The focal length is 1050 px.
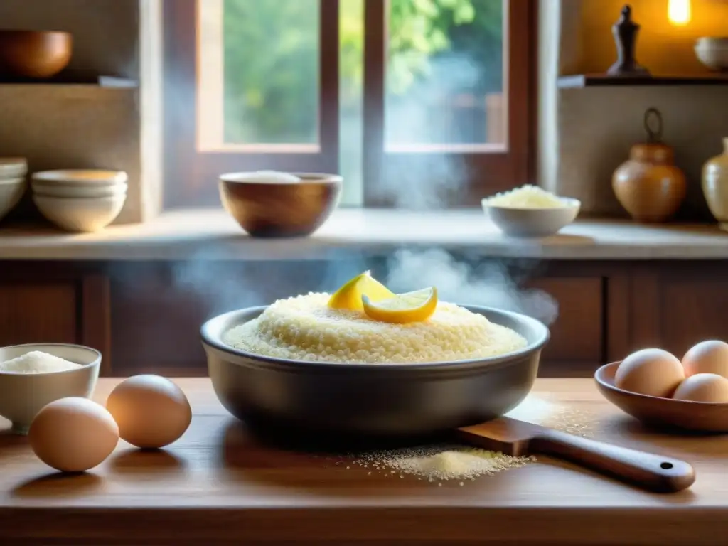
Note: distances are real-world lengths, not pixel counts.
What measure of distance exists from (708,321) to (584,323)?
33 cm

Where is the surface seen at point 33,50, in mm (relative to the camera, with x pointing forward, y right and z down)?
(2834, -890, -600)

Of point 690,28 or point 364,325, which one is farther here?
point 690,28

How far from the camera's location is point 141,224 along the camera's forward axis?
10.1 feet

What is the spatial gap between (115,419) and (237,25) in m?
2.47

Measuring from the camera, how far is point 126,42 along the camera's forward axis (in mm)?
3082

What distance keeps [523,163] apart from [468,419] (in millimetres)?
2338

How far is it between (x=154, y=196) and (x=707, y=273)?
164 centimetres

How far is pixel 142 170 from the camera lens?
3.12 metres

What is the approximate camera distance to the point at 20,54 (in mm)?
2830

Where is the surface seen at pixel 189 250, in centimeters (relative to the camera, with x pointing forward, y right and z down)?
(267, -44, -6)

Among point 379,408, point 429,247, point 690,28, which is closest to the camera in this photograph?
point 379,408

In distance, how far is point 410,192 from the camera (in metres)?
3.44

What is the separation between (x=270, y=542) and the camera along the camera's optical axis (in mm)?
1042

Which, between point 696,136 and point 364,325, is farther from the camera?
point 696,136

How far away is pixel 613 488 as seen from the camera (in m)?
1.10

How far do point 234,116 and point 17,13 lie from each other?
29.8 inches

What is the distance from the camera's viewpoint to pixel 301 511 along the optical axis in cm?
104

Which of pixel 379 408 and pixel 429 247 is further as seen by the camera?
pixel 429 247

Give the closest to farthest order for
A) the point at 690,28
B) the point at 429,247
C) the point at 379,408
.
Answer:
the point at 379,408 < the point at 429,247 < the point at 690,28

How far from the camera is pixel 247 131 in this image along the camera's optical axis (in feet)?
11.5

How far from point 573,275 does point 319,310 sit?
1490 mm

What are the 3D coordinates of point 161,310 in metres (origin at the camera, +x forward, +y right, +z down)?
(2.72, -0.52, 0.10)
